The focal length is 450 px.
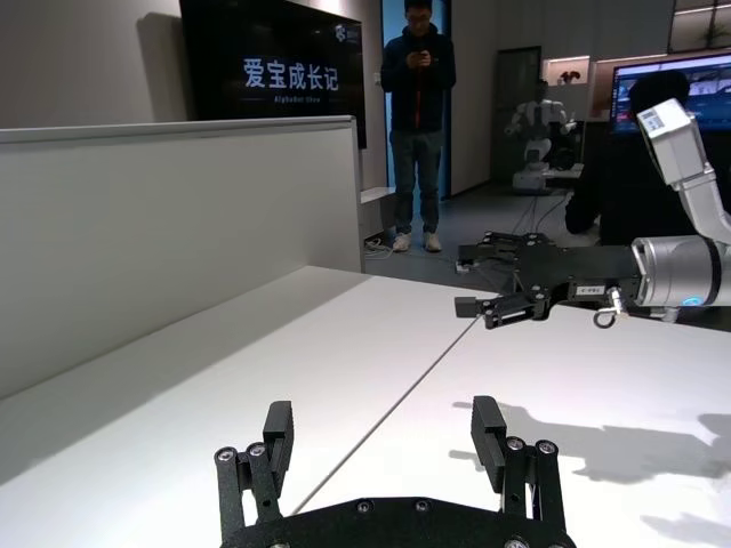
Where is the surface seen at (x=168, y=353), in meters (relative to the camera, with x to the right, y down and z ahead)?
(-0.275, 0.107, 0.628)

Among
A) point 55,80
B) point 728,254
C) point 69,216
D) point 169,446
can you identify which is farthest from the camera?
point 55,80

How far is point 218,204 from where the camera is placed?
0.848 m

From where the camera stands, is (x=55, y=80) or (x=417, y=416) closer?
(x=417, y=416)

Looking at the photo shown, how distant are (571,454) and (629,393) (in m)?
0.138

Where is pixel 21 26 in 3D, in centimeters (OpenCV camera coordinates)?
(-138.1, -100.8, 179.6)

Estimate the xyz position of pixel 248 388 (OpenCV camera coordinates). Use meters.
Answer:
(-0.139, 0.133, 0.537)

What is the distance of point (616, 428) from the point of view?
0.440m

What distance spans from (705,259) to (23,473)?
650 mm

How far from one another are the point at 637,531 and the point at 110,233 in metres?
0.740

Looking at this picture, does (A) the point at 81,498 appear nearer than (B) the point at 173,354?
Yes

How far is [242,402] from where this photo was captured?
0.516m

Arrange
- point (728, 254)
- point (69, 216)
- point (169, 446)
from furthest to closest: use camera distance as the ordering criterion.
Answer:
point (69, 216)
point (169, 446)
point (728, 254)

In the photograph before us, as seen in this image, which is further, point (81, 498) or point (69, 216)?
point (69, 216)

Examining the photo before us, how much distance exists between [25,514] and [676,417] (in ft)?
2.070

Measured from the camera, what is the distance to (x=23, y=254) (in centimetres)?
59.6

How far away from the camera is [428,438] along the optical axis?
1.409 feet

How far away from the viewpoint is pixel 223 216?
0.862m

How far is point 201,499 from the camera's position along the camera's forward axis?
1.307 feet

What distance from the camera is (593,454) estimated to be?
1.339 feet

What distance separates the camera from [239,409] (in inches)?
19.83

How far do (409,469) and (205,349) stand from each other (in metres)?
0.354

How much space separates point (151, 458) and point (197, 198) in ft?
1.604
